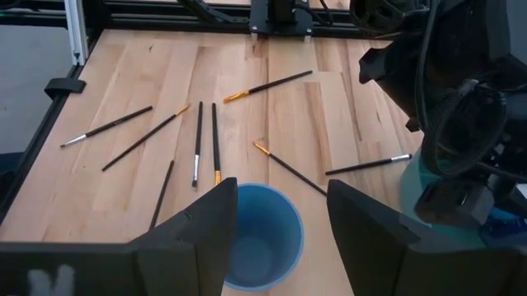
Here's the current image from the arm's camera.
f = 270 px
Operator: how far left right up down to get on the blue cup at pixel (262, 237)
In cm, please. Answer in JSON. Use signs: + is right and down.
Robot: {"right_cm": -1.0, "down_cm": 15.8}
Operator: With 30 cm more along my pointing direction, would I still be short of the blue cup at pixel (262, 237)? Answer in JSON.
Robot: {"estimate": false}
